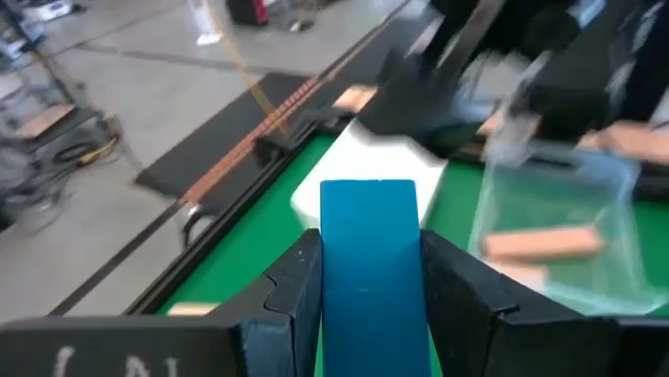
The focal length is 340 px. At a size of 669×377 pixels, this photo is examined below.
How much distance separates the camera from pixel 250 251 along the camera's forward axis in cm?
43.1

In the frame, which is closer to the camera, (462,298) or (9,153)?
(462,298)

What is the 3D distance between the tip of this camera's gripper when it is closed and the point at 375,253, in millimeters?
10

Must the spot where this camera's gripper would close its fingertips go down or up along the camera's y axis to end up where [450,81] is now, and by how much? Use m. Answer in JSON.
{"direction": "up", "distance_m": 0.075}

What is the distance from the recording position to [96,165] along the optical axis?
214.5 centimetres

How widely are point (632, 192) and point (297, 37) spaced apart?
3445 mm

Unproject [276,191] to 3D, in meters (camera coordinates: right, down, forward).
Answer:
(-0.091, -0.001, 0.508)

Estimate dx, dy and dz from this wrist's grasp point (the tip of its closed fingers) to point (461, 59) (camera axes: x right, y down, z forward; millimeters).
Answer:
(52, -85, 58)

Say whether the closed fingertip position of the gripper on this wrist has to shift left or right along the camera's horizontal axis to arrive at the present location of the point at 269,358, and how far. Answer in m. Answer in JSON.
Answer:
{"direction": "left", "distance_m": 0.020}

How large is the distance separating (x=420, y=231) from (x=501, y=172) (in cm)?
37.2

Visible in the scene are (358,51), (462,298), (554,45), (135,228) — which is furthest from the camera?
(358,51)

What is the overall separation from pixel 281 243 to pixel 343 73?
2.436m

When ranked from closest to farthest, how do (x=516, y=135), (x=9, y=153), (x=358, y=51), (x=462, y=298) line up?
1. (x=462, y=298)
2. (x=516, y=135)
3. (x=9, y=153)
4. (x=358, y=51)

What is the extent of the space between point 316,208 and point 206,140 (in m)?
2.047

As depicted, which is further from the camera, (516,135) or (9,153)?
(9,153)

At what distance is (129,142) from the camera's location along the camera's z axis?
7.551 ft

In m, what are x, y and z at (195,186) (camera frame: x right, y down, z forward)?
(-0.777, -0.027, 1.860)

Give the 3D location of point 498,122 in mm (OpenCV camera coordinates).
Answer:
(251, -109, 526)

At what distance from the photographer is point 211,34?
375.3 cm

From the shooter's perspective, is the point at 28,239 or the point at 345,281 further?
the point at 28,239

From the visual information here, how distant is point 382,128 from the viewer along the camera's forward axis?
12.6 centimetres

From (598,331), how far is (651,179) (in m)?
0.493

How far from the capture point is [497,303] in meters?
0.062

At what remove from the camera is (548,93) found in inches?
15.59

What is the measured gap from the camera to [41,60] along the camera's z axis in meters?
2.474

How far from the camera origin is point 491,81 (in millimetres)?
2400

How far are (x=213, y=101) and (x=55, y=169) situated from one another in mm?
1111
